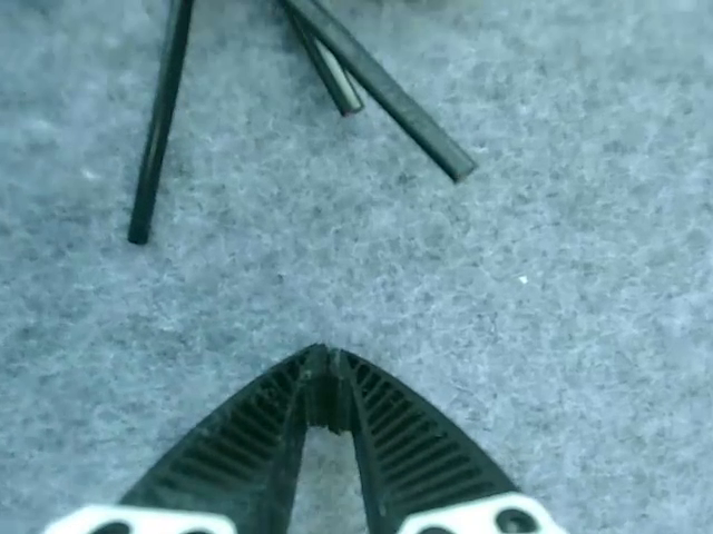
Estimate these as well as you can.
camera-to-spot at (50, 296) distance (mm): 114
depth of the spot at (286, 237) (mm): 118
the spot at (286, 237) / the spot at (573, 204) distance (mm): 71
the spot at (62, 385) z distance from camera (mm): 116
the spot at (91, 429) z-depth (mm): 117
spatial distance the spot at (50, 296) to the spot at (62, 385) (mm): 21
